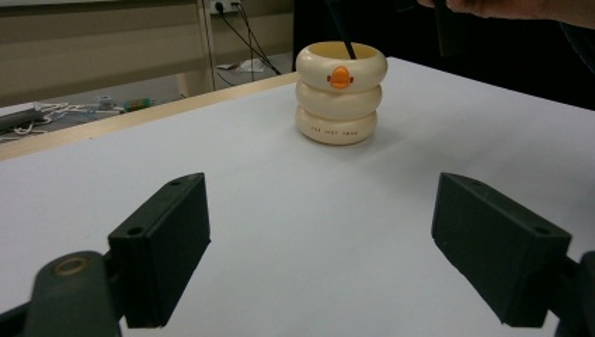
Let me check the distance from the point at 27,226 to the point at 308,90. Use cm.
Roughly 28.7 cm.
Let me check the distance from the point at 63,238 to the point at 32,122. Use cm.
Roughly 199.7 cm.
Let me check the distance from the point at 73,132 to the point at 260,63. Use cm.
Roughly 154.0 cm.
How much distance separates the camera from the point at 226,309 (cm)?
Roughly 19.7 cm.
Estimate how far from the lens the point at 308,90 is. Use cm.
Roughly 34.4 cm.
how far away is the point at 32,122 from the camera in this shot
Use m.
Roughly 1.711 m.
